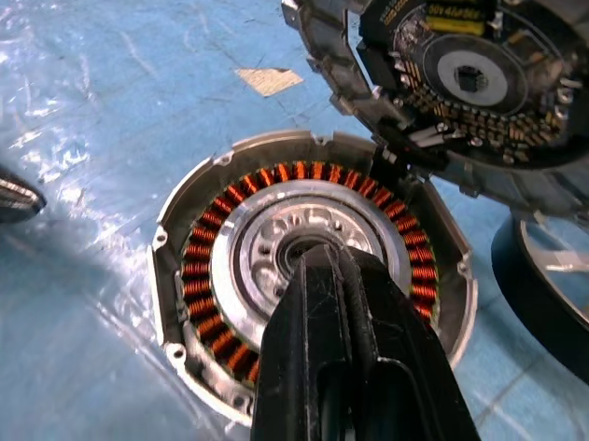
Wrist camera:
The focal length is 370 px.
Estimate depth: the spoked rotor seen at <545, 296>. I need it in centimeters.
About 10.6 centimeters.
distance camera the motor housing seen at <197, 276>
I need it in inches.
About 4.4 inches.
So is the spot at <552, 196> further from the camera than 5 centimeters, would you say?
Yep.
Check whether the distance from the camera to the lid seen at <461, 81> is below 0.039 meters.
Nope.
